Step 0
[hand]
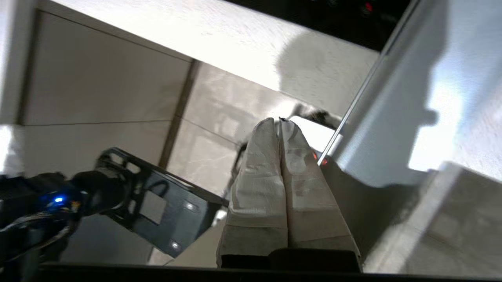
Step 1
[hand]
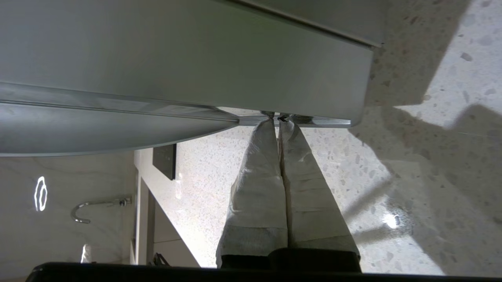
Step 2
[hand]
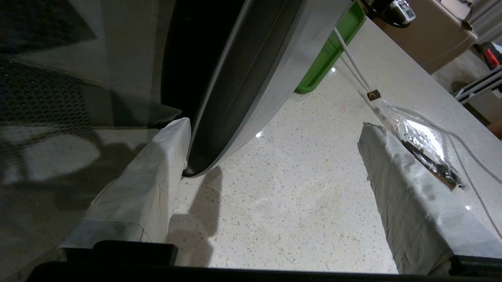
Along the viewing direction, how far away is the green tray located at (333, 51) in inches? 18
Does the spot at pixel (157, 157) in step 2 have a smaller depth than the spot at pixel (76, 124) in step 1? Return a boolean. True
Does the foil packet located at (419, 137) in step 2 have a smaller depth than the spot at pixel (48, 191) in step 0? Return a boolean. False
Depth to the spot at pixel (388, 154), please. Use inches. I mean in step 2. 4
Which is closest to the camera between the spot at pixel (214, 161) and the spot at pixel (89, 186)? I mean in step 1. spot at pixel (214, 161)
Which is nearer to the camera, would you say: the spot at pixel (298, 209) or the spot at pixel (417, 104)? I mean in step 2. spot at pixel (298, 209)
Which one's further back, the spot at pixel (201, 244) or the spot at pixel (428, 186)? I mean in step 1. spot at pixel (201, 244)
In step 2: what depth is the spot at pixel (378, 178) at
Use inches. 4
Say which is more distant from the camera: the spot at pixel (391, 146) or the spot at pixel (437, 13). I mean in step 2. spot at pixel (437, 13)
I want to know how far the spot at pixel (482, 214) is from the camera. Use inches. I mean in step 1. 4
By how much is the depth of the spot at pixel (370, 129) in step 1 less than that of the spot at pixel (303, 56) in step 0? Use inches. 9
